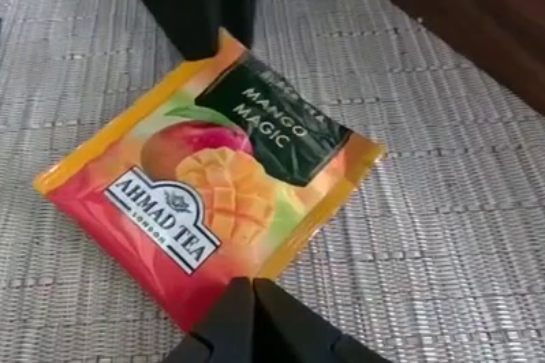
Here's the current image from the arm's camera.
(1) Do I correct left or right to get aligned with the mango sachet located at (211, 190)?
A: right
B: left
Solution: B
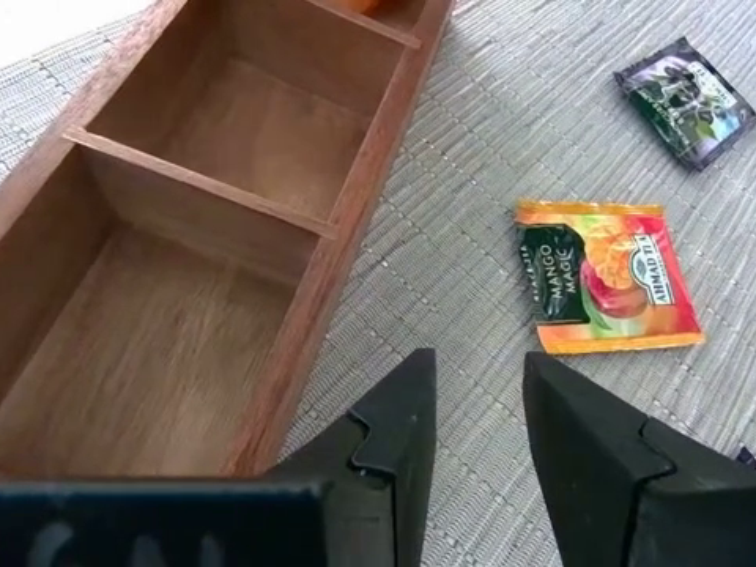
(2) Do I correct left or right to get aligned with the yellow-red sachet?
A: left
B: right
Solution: B
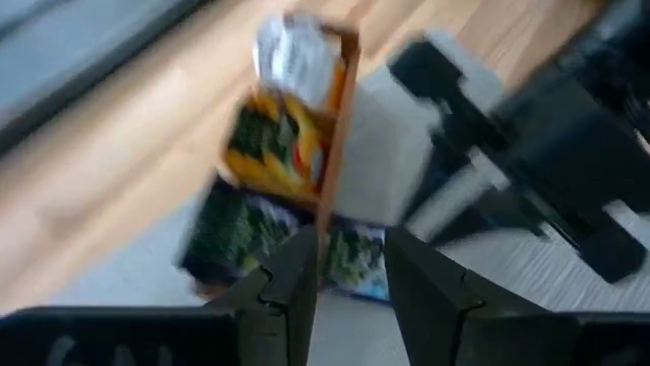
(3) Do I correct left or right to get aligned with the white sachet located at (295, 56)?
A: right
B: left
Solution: B
